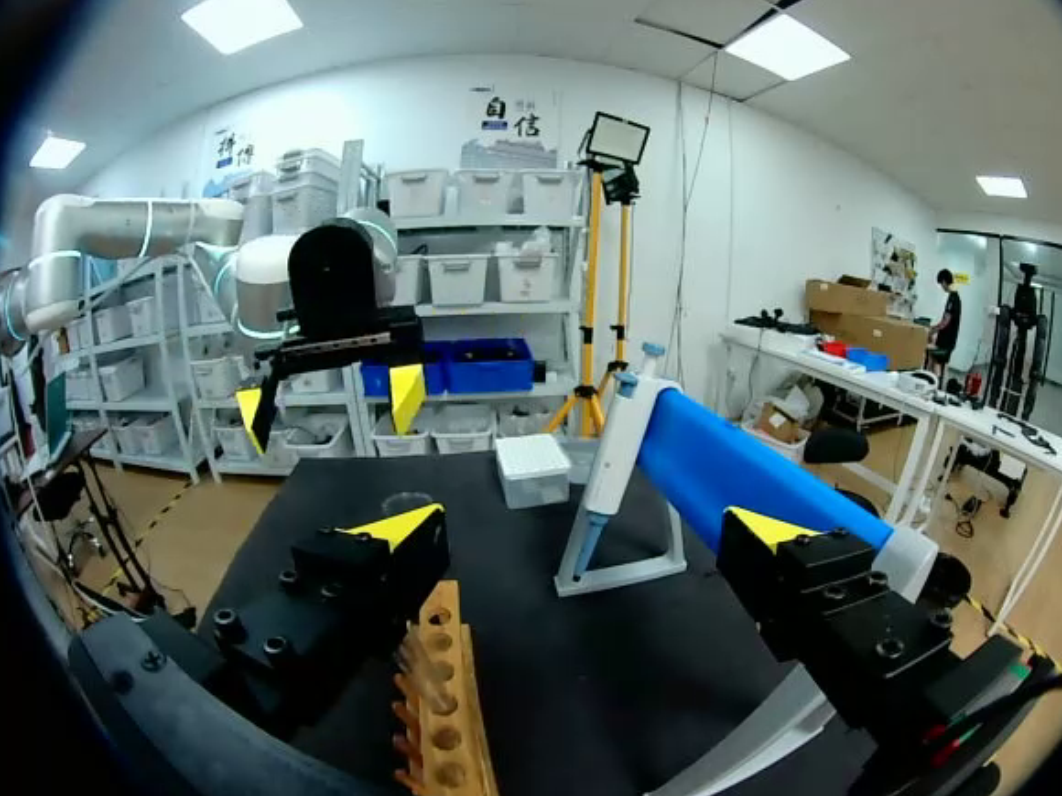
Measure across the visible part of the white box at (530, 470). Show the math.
True span ≈ 10.6 cm
Edge pixels: (501, 475), (570, 464)
Span in pixels = sqrt((570 - 501)^2 + (475 - 464)^2) = 70 px
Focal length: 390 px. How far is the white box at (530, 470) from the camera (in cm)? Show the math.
Depth = focal length * true span / span in pixels = 390 * 10.6 / 70 = 59.1 cm
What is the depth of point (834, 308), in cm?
265.7
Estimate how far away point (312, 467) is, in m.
0.617
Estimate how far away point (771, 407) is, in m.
2.202
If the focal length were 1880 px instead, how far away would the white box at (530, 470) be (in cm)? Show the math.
Depth = focal length * true span / span in pixels = 1880 * 10.6 / 70 = 284.7 cm
